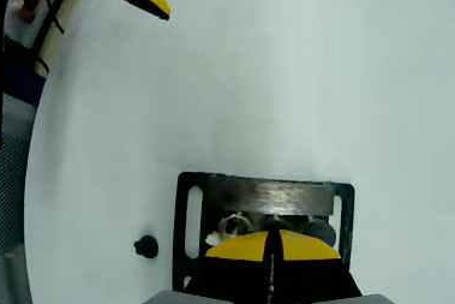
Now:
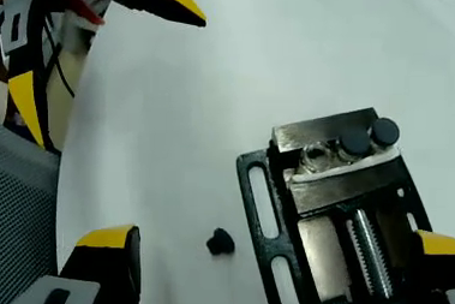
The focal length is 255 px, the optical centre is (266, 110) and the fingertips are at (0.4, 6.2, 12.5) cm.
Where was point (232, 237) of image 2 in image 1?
[158, 245]
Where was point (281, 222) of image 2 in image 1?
[201, 251]
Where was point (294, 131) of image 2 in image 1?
[231, 189]
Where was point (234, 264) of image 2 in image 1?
[153, 269]
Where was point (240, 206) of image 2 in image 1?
[171, 221]
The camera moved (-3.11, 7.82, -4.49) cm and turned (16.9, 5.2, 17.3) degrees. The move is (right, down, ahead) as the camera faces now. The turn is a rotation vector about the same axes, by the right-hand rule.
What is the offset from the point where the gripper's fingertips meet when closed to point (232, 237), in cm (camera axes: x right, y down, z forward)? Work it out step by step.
Same point in image 1: (158, 245)
Lens distortion: too large to triangulate
Depth ≈ 16.4 cm
Right of the camera ≈ -2.4 cm
Down from the camera ≈ 9.0 cm
Offset = (right, down, depth) − fingertips = (-2.4, 9.0, 16.4) − (0.4, 6.2, 12.5) = (-2.8, 2.8, 3.9) cm
Between the fingers? no
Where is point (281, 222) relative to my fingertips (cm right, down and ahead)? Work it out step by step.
Same point in image 1: (201, 251)
Lens distortion: too large to triangulate
Depth ≈ 16.5 cm
Right of the camera ≈ 1.0 cm
Down from the camera ≈ 7.8 cm
Offset = (right, down, depth) − fingertips = (1.0, 7.8, 16.5) − (0.4, 6.2, 12.5) = (0.6, 1.6, 4.0) cm
Between the fingers? no
